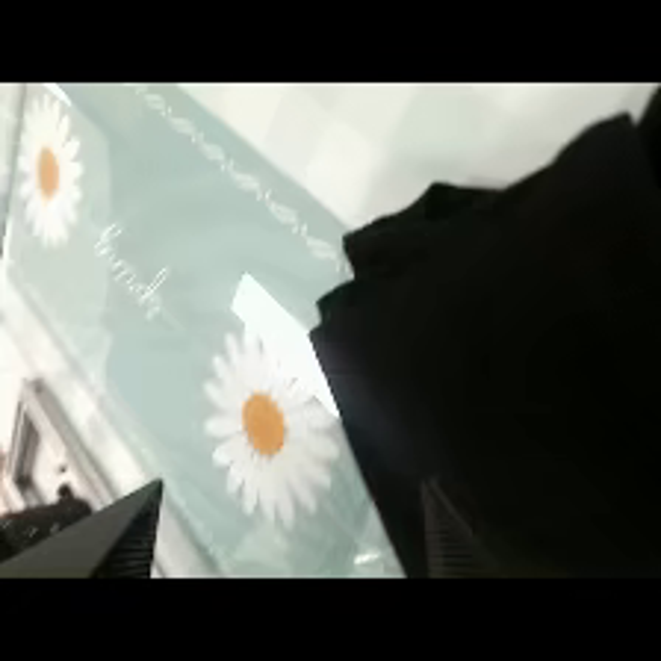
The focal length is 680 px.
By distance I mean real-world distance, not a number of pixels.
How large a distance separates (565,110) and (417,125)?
68mm

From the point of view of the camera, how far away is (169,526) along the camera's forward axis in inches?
20.58

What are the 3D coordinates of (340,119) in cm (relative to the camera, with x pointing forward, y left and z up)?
(33.5, -2.7, 12.3)

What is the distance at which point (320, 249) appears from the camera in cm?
35.6

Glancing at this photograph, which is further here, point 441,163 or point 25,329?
point 25,329

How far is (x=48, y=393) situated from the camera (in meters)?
0.672

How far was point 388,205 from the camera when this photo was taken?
0.318 meters

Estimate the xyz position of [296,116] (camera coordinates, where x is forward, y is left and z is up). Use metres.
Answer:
(0.357, -0.005, 0.133)

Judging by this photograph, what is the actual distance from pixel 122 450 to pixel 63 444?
0.097 meters

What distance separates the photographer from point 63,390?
64.3cm

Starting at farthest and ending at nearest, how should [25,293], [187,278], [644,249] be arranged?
[25,293] → [187,278] → [644,249]

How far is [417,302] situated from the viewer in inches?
11.38

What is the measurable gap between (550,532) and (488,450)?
0.130ft

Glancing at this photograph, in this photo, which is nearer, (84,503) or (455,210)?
(455,210)

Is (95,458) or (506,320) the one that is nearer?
(506,320)

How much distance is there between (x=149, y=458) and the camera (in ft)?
1.750

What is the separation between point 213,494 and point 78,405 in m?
0.216

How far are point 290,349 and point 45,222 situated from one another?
34.4 cm

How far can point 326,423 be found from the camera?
0.371 metres

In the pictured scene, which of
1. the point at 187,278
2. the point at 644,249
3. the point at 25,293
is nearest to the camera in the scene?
the point at 644,249

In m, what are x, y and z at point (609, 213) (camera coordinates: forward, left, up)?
(0.232, -0.110, 0.052)

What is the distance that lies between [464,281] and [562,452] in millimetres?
76

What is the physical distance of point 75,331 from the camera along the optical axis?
0.604m
